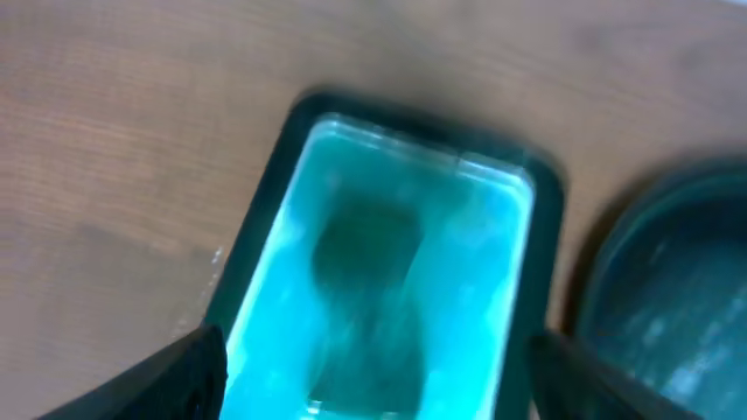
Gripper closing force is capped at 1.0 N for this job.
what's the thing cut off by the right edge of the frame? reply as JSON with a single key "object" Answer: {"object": "dark rounded object with a shiny surface"}
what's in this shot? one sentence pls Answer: A blurry close-up of a teal, dark-rimmed rectangular object on a brown wood-look surface, with a dark rounded object to its right and black gripper tips at the bottom edge.
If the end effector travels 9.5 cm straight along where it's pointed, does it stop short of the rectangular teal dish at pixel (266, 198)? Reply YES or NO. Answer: YES
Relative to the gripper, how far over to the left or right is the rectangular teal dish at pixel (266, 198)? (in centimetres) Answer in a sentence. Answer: For the fingers to line up with the rectangular teal dish at pixel (266, 198), the hand should shift 7.3 cm to the left.
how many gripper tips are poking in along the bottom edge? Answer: There are two gripper tips.
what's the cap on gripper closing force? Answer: 1.0 N
